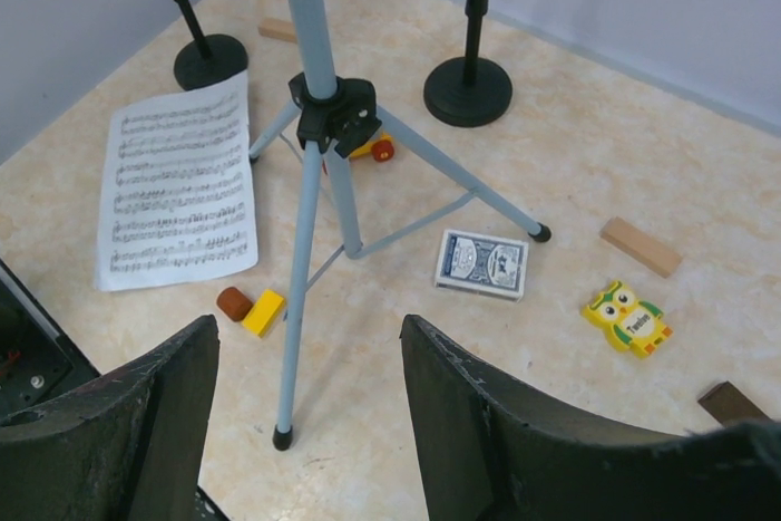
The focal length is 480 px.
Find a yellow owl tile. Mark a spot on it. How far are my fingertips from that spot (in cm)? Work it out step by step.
Where the fingertips would meet: at (309, 323), depth ~ 14.9 cm
Yellow owl tile: at (628, 317), depth ~ 46.9 cm
Ahead = object depth - fingertip depth = 46.9 - 14.9 = 32.0 cm
Right of the fingertips ~ 30.5 cm
Down from the fingertips ~ 3.9 cm
Total distance = sqrt(ahead**2 + right**2 + down**2) = sqrt(32.0**2 + 30.5**2 + 3.9**2) = 44.4 cm
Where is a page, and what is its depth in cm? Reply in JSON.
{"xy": [175, 208], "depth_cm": 61.3}
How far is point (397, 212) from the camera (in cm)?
57.6
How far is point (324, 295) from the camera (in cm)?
54.3
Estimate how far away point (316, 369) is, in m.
0.508
